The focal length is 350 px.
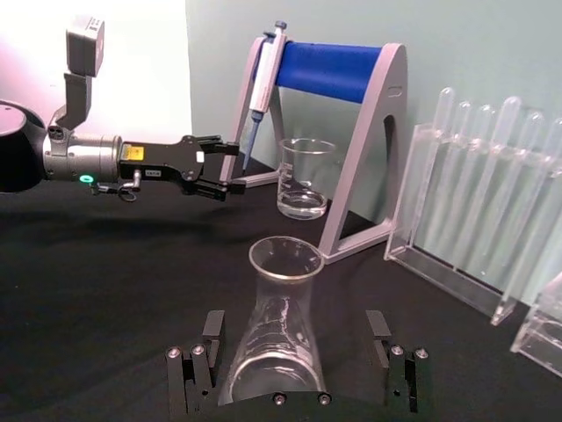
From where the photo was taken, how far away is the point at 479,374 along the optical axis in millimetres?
313

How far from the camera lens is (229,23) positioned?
816mm

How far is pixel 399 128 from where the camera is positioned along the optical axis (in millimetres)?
444

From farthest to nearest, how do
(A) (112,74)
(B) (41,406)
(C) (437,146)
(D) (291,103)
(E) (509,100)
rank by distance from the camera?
(A) (112,74), (D) (291,103), (C) (437,146), (E) (509,100), (B) (41,406)

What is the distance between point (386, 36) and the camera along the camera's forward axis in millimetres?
493

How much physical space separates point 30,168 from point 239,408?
384mm

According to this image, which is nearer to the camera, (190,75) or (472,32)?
(472,32)

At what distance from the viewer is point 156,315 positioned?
0.352m

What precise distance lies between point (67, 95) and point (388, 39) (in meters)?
0.417

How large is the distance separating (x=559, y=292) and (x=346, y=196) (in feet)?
0.797

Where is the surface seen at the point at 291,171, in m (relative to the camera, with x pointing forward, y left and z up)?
(0.547, -0.019, 0.062)

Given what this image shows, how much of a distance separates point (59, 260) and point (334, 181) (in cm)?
45.2

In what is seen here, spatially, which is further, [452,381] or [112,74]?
[112,74]

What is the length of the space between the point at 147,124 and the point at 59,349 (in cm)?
87.2

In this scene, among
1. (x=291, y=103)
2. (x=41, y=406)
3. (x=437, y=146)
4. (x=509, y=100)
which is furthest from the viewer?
(x=291, y=103)

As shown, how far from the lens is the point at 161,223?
52.5cm

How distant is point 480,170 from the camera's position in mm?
418

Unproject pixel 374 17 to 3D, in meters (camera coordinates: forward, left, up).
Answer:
(0.501, -0.140, 0.284)

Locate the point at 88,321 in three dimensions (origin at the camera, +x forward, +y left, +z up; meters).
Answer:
(0.338, 0.188, -0.108)

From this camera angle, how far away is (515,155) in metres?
0.343

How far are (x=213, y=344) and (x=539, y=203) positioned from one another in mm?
391

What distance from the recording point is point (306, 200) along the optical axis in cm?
56.5

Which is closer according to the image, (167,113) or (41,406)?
(41,406)
